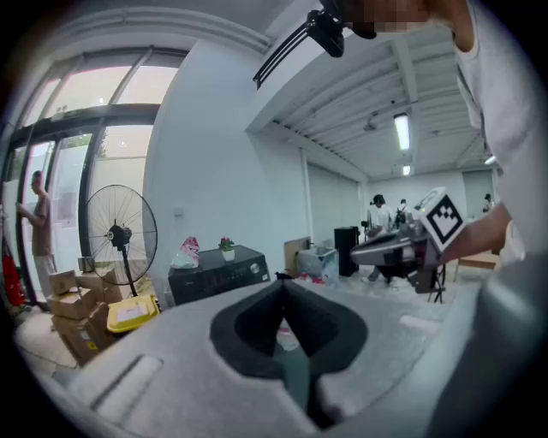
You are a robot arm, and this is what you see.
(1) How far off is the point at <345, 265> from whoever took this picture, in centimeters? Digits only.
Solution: 238.0
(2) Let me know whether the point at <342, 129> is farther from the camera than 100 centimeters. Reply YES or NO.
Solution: YES
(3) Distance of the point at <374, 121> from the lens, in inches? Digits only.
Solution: 52.6
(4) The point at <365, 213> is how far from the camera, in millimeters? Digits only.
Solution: 4385
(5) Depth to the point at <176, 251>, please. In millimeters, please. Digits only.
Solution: 1079
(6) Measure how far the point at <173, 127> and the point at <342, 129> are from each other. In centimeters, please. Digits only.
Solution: 253.1
